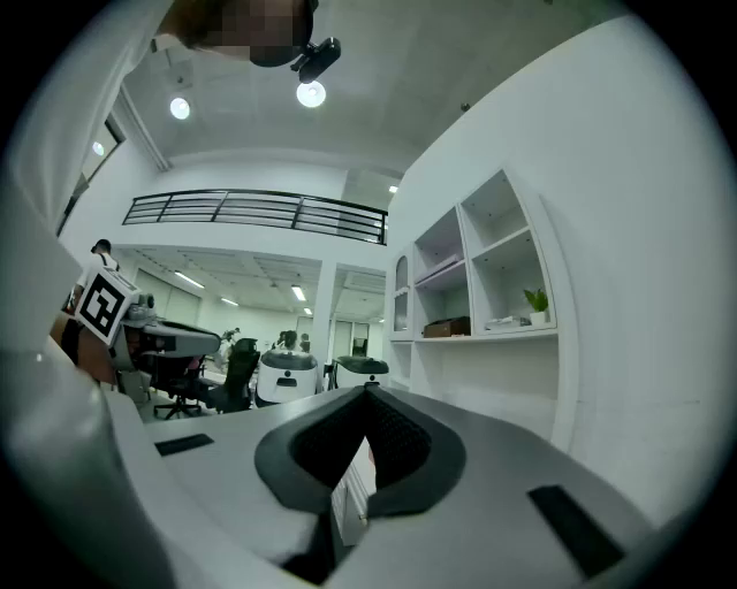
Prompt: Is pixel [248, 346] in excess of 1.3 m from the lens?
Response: Yes

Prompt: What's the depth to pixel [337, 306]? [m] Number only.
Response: 4.69

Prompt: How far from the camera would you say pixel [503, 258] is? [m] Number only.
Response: 0.60

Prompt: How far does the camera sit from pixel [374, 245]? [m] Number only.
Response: 2.83

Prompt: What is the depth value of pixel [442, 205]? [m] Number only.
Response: 1.36

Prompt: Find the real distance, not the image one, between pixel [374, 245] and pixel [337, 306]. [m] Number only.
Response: 2.38

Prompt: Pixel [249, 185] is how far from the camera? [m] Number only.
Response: 3.09

